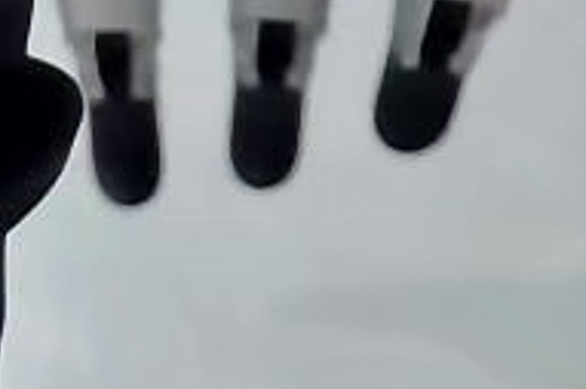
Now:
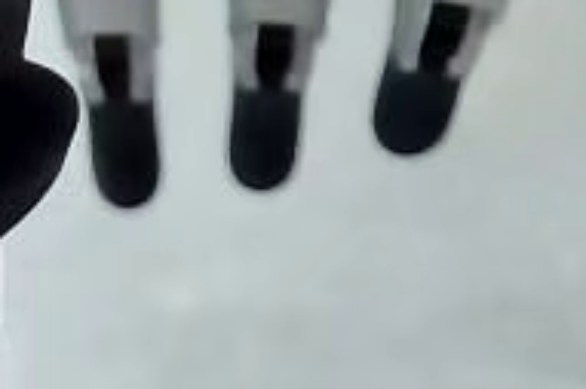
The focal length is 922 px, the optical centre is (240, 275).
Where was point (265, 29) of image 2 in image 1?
on the gripper
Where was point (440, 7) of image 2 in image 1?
on the gripper
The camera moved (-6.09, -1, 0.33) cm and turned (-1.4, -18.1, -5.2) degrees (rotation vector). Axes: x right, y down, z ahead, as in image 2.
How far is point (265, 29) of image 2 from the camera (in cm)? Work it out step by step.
Match in image 1: it moves with the camera, so can't triangulate
Estimated depth ≈ 13.6 cm
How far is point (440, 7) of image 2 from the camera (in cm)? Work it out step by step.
Match in image 1: it moves with the camera, so can't triangulate
Estimated depth ≈ 12.9 cm
